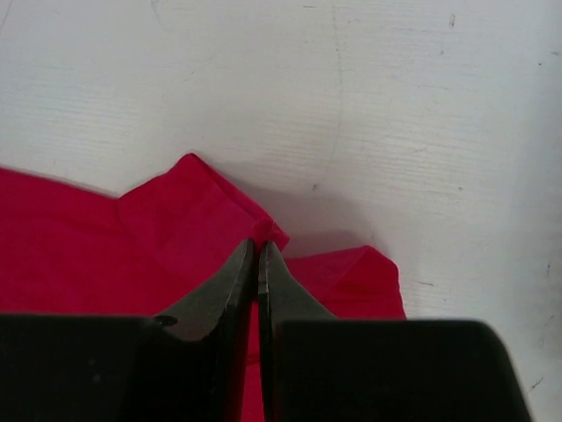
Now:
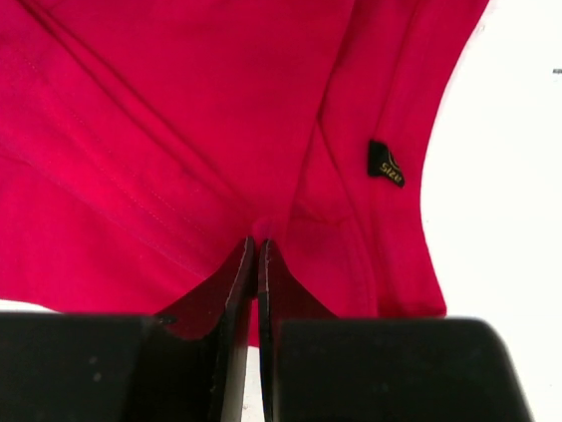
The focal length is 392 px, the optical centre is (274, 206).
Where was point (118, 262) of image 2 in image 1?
out of view
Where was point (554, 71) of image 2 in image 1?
out of view
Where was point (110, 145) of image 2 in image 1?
out of view
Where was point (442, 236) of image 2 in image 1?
out of view
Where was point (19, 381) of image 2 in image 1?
on the gripper
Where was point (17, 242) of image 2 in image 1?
out of view
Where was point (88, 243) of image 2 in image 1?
out of view
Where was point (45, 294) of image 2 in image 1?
out of view
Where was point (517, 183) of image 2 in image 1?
out of view
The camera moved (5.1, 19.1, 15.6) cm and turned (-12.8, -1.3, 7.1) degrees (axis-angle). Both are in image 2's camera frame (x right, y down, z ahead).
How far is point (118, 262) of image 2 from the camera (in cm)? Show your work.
Same point in image 1: out of view, so can't triangulate
Depth ~ 20.2 cm
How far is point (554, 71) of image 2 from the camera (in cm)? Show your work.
Same point in image 1: out of view, so can't triangulate
Depth ~ 15.3 cm
